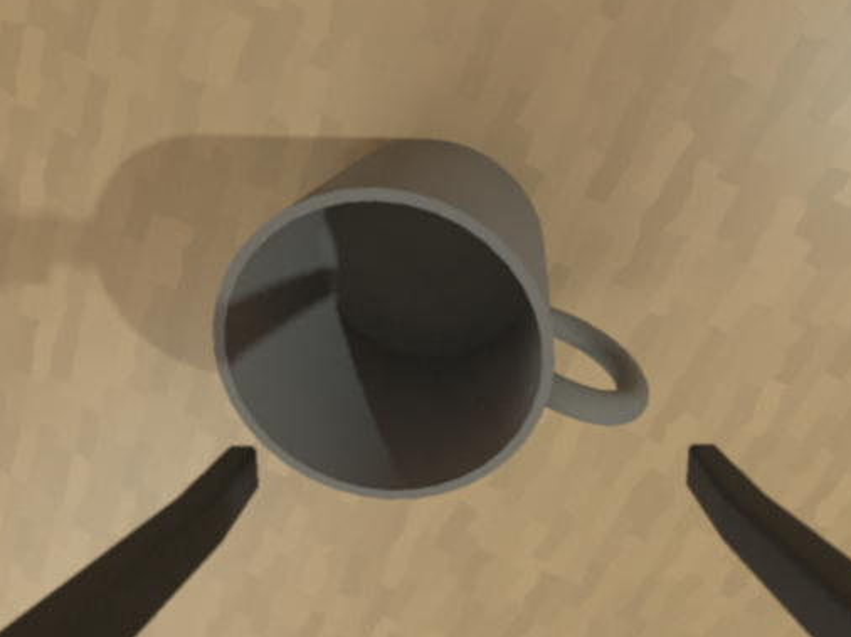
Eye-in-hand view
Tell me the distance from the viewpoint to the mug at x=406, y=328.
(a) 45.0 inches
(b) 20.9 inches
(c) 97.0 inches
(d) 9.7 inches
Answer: d
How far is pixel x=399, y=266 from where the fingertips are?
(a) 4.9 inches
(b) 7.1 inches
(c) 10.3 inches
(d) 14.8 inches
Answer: a
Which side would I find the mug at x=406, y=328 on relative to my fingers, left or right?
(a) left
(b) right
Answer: a
